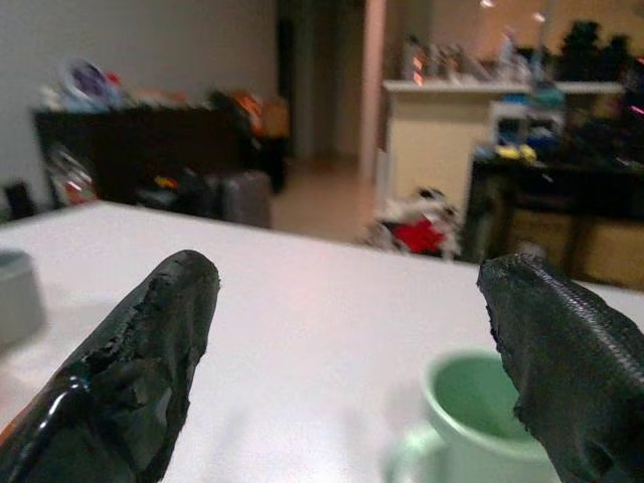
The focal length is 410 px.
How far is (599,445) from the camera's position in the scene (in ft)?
0.21

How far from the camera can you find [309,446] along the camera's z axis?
11.46 inches

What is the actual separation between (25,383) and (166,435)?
37.5cm

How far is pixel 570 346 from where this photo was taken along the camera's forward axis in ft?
0.22

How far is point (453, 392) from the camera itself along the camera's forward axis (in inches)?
10.14

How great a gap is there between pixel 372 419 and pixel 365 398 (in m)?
0.02

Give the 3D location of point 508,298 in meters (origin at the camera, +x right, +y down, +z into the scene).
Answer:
(0.039, 0.012, 0.084)

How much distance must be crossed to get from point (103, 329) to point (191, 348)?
0.060ft

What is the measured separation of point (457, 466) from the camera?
0.719 ft

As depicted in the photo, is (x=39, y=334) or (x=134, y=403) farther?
(x=39, y=334)

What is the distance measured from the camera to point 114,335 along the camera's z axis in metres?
0.06

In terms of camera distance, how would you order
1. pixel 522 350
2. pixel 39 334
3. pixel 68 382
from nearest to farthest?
pixel 68 382
pixel 522 350
pixel 39 334

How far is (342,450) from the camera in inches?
11.29

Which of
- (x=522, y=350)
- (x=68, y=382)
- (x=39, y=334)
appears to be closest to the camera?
(x=68, y=382)

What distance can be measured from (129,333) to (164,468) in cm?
2.7

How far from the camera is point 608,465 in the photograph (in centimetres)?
6.5

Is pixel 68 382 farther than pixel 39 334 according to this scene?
No

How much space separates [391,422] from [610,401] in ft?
0.90

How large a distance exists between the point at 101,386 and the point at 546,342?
7.4 centimetres

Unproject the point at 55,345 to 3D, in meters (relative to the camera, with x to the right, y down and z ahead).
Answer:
(-0.261, 0.105, 0.400)

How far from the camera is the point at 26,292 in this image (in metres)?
0.40

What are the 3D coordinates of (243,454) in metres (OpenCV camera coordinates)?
(-0.055, 0.151, 0.285)
